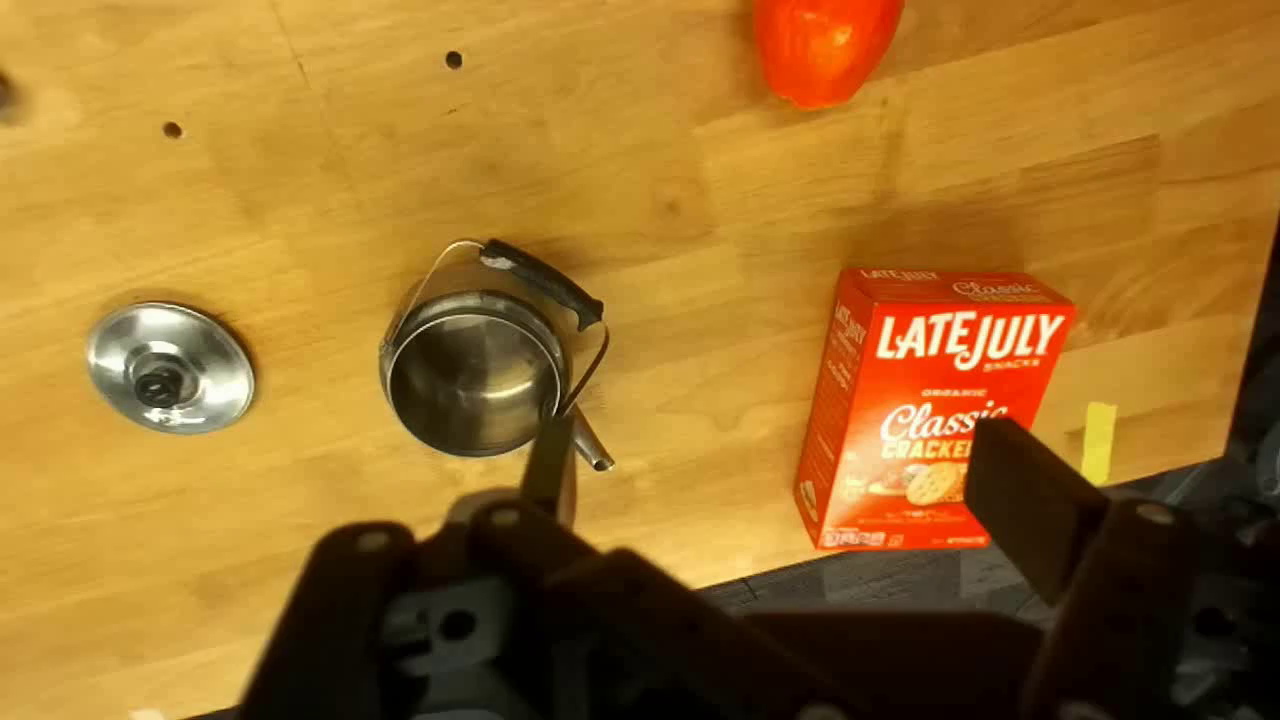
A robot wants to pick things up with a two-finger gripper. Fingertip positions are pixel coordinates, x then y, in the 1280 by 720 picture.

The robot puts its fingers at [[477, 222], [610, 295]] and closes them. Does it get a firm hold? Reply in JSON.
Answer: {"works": true}

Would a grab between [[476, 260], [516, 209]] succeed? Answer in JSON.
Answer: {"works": true}

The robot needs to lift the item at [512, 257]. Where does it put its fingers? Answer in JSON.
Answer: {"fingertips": [[474, 228], [605, 302]]}

